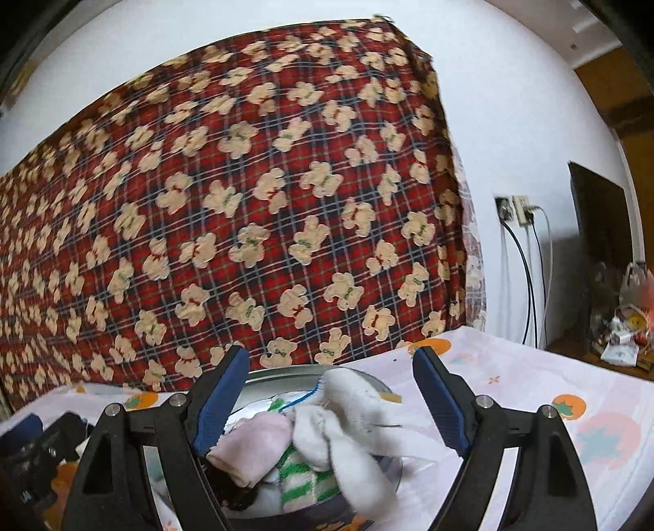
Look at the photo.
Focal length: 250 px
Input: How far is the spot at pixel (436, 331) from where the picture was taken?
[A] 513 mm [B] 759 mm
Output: A
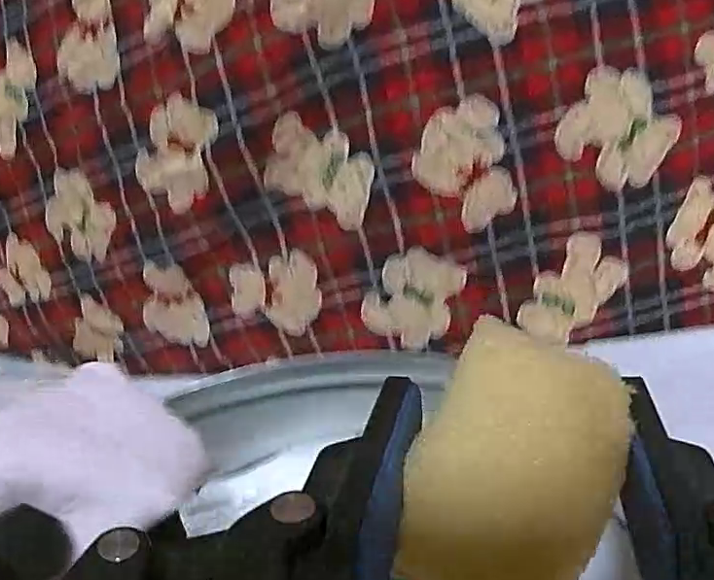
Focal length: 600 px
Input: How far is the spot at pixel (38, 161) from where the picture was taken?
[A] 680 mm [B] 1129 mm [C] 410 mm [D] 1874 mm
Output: C
